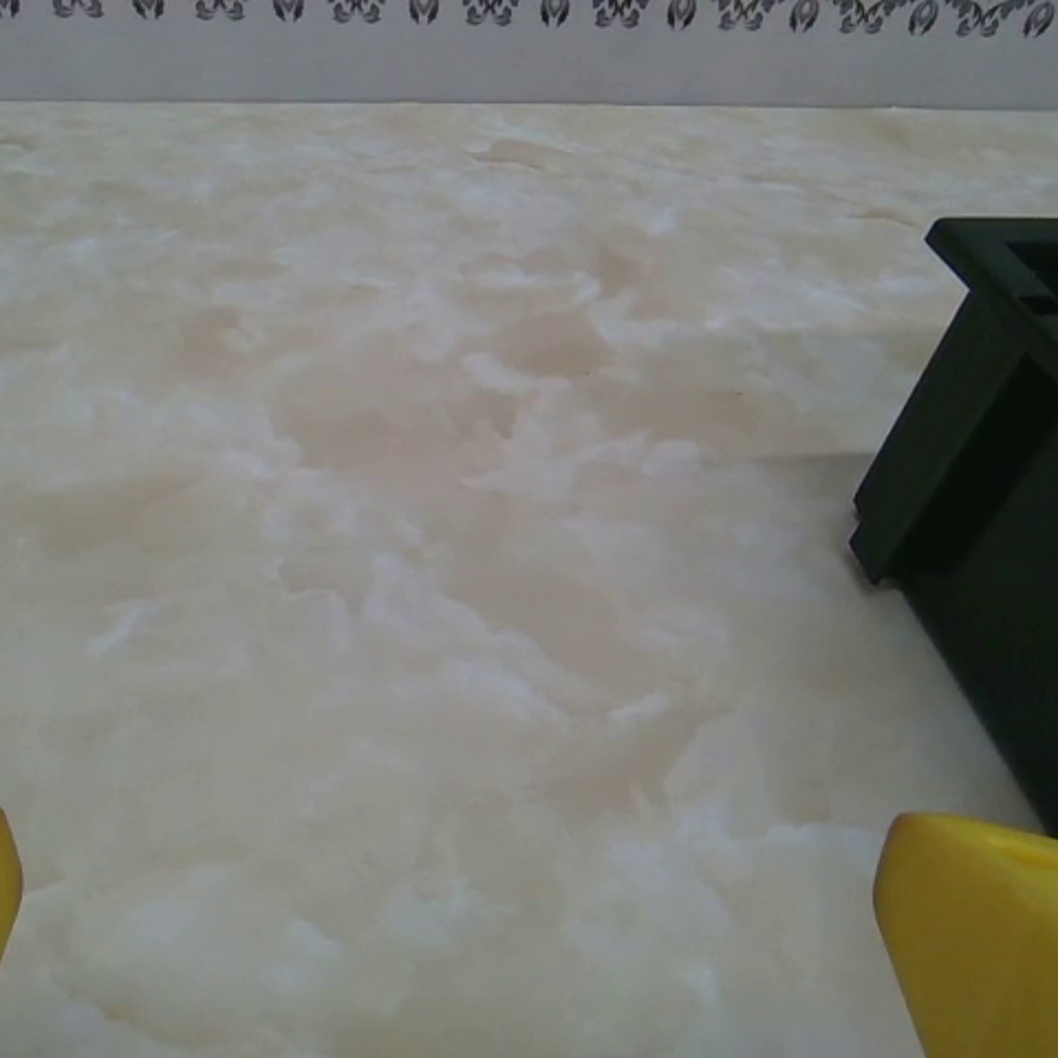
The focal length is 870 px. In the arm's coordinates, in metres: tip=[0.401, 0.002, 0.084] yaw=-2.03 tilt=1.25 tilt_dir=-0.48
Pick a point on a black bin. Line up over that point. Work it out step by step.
Black bin: pixel (1010, 490)
Spot straight below the gripper: (414, 1043)
Error right in the picture ≈ 0.114 m
Error up in the picture ≈ 0.088 m
Picture right, in the arm's axes = (cos(yaw), sin(yaw)) = (cos(-2.03), sin(-2.03)) = (-0.443, -0.896)
Picture up, in the arm's axes = (-sin(yaw), cos(yaw)) = (0.896, -0.443)
Move = error right · picture right + error up · picture up = 0.114 · (-0.443, -0.896) + 0.088 · (0.896, -0.443) = (0.028, -0.141) m
Goal = tip + move = (0.401, 0.002) + (0.028, -0.141) = (0.429, -0.139) m
Distance to move = √(0.028² + (-0.141)²) = 0.144 m
Lined up to begin with (within 0.02 m)? 0.144 ≥ 0.02, so no
